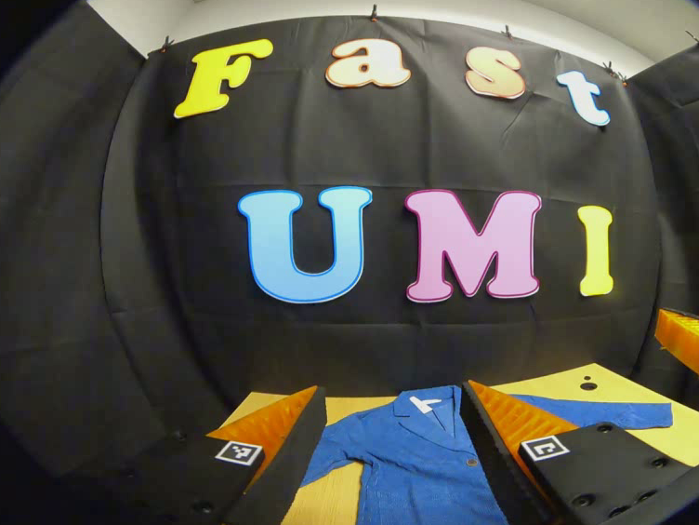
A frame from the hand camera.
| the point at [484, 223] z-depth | 68.9 cm |
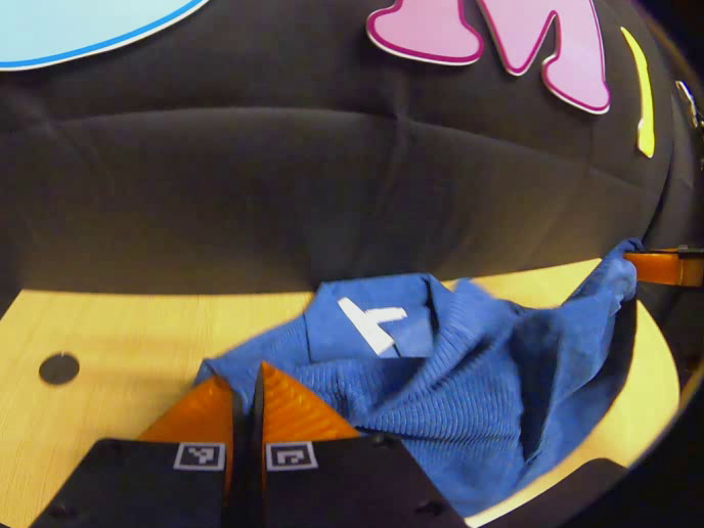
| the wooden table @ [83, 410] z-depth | 21.1 cm |
